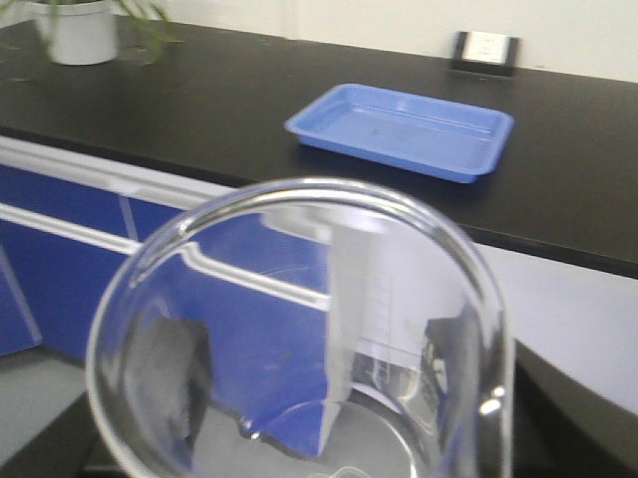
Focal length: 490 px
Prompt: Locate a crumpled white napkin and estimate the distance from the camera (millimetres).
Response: I can't see the crumpled white napkin here.

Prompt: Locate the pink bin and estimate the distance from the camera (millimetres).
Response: I can't spot any pink bin.

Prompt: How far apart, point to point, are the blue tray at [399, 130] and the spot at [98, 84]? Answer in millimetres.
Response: It's about 627 mm.

